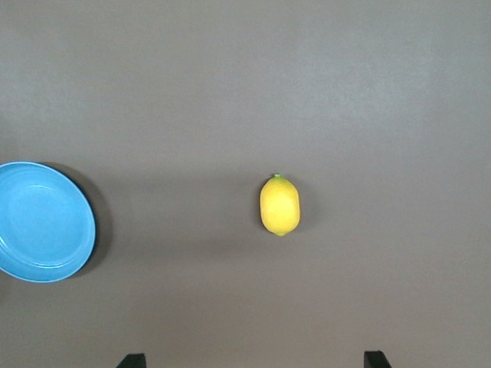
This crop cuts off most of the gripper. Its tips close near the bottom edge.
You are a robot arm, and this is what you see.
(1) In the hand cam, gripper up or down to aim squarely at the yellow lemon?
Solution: up
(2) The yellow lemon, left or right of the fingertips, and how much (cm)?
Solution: right 1.3
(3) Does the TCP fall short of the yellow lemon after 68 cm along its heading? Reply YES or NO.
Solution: NO
